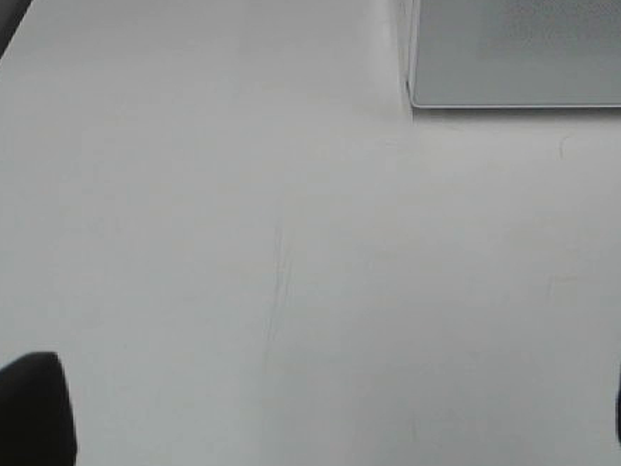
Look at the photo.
So how far away from us is point (178, 461) in this picture, in m? No need to be exact. Number only.
=> 0.37
is point (423, 99) closer than 1.1m to the camera
=> yes
When you look at this photo, can you tell me which of the two, point (504, 297) or point (287, 69), is positioned farther away from the camera that took it?
=> point (287, 69)
Which of point (235, 41) and point (390, 331) is the camera farther from?
=> point (235, 41)
